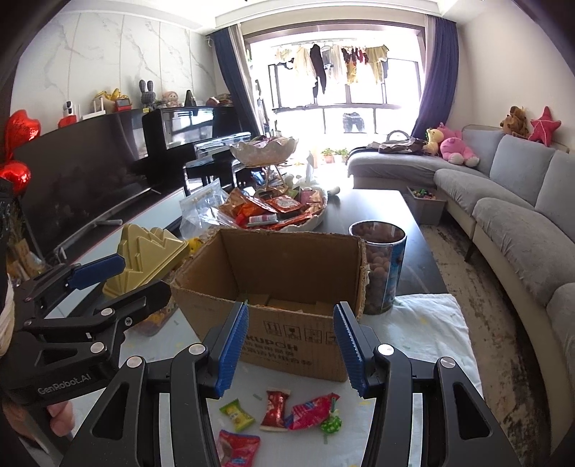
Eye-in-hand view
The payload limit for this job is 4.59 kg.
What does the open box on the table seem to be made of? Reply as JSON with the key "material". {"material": "cardboard"}
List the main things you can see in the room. Cardboard box, small packets, bowl, table, sofa, plush toys, curtains, hanging clothes
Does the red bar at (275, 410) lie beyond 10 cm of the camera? Yep
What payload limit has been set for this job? 4.59 kg
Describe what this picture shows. A black gripper reaches over a table with an open cardboard box and several small colourful packets, in a living room with a grey sofa and a window hung with laundry.
